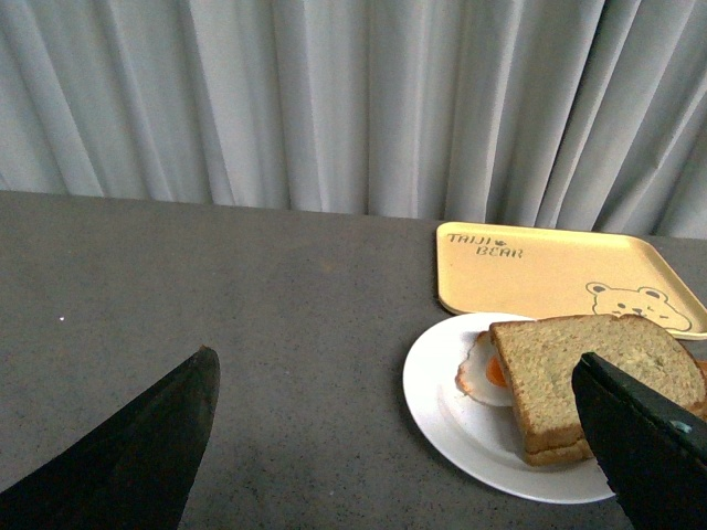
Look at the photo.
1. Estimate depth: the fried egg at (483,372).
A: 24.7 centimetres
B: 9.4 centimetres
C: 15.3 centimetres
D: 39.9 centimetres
D
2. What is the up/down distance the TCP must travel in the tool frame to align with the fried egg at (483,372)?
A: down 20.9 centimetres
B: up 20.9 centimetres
A
